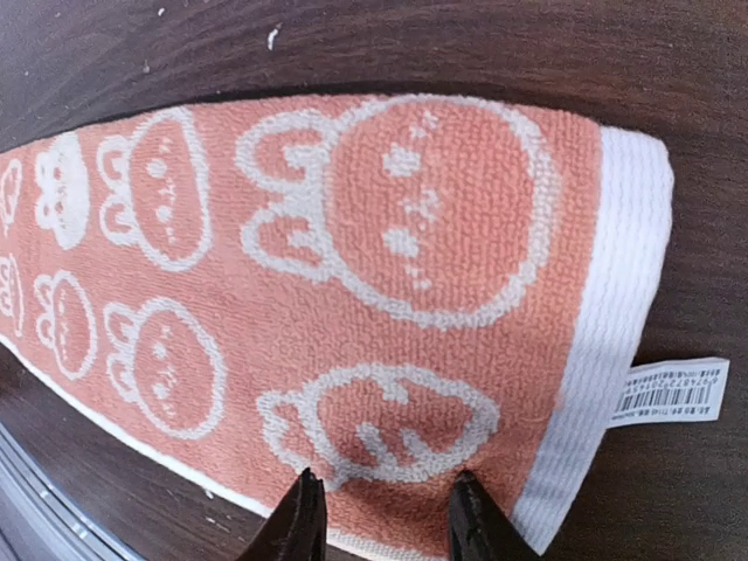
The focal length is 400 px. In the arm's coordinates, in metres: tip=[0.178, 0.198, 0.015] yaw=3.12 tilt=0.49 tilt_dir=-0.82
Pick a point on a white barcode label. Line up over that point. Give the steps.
White barcode label: pixel (673, 390)
Spot straight below the gripper: (386, 490)
Offset right in the image ~ 0.069 m
Offset up in the image ~ 0.029 m
Image right, in the arm's axes = (cos(yaw), sin(yaw)) = (cos(3.12), sin(3.12)) = (-1.000, 0.022)
Image up, in the arm's axes = (-sin(yaw), cos(yaw)) = (-0.022, -1.000)
Move = offset right * image right + offset up * image up = 0.069 * (-1.000, 0.022) + 0.029 * (-0.022, -1.000) = (-0.070, -0.027) m
Target = tip + move = (0.178, 0.198) + (-0.070, -0.027) = (0.108, 0.171) m
Length of the move = sqrt((-0.070)**2 + (-0.027)**2) = 0.075 m
Lined up before the move (within 0.02 m)? 0.075 >= 0.02, so no
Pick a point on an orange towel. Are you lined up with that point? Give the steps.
Orange towel: pixel (390, 295)
Spot straight below the gripper: (386, 490)
Offset right in the image ~ 0.004 m
Offset up in the image ~ 0.052 m
Image right, in the arm's axes = (cos(yaw), sin(yaw)) = (cos(3.12), sin(3.12)) = (-1.000, 0.022)
Image up, in the arm's axes = (-sin(yaw), cos(yaw)) = (-0.022, -1.000)
Move = offset right * image right + offset up * image up = 0.004 * (-1.000, 0.022) + 0.052 * (-0.022, -1.000) = (-0.005, -0.052) m
Target = tip + move = (0.178, 0.198) + (-0.005, -0.052) = (0.173, 0.146) m
Length of the move = sqrt((-0.005)**2 + (-0.052)**2) = 0.052 m
Lined up (within 0.02 m)? 0.052 >= 0.02, so no
